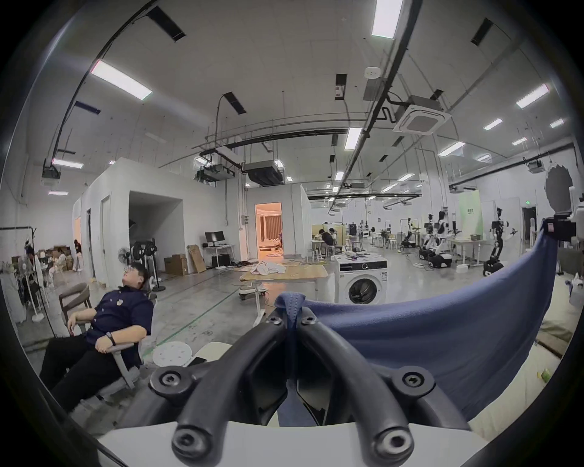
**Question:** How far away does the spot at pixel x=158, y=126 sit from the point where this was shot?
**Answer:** 4.32 metres

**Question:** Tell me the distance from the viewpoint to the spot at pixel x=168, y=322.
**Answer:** 1.91 metres

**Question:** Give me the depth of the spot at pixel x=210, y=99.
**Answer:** 3.88 metres

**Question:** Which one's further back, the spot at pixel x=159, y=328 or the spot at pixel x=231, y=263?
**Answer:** The spot at pixel x=231, y=263

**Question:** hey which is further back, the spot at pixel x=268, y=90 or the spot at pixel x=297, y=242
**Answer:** The spot at pixel x=297, y=242

